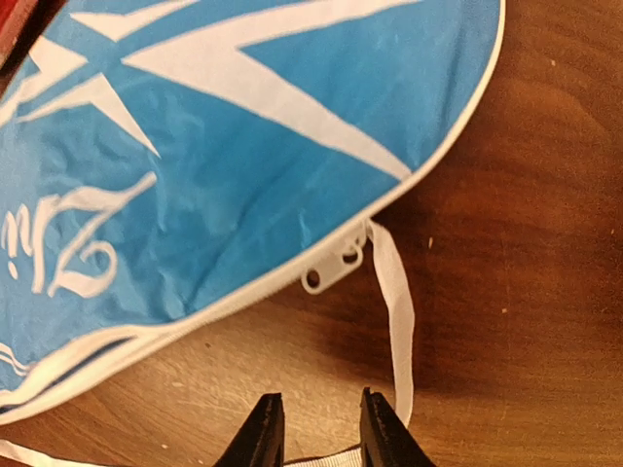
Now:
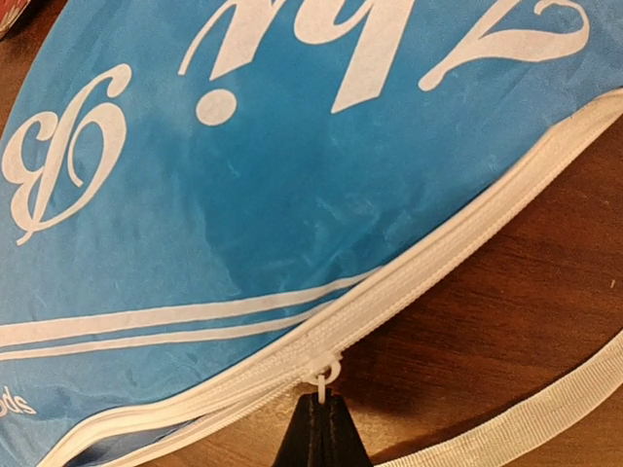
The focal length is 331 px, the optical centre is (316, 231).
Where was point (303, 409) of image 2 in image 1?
on the gripper
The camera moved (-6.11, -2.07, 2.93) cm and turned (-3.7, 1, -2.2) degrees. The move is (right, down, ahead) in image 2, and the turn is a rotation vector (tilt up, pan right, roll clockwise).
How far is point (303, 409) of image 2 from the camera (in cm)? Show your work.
Same point in image 1: it moves with the camera, so can't triangulate
Depth by eye ≈ 8.1 cm
